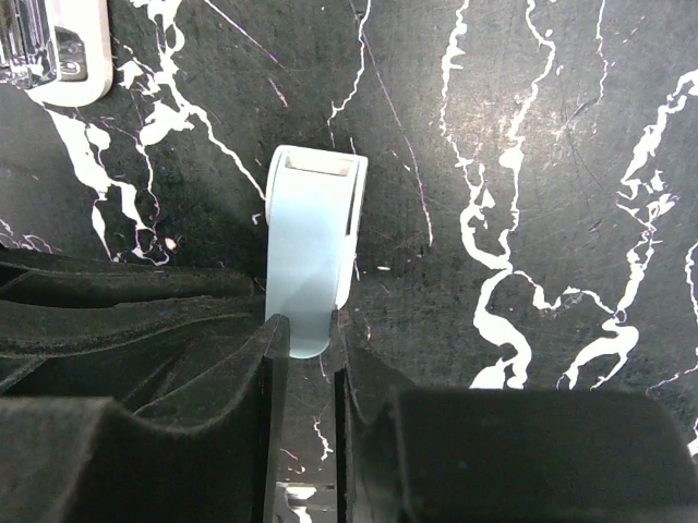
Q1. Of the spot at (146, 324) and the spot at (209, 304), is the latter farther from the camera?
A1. yes

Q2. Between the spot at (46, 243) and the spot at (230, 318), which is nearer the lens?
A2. spot at (230, 318)

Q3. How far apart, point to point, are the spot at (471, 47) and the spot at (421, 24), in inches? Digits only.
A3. 0.6

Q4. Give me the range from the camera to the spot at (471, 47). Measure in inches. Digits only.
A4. 5.4

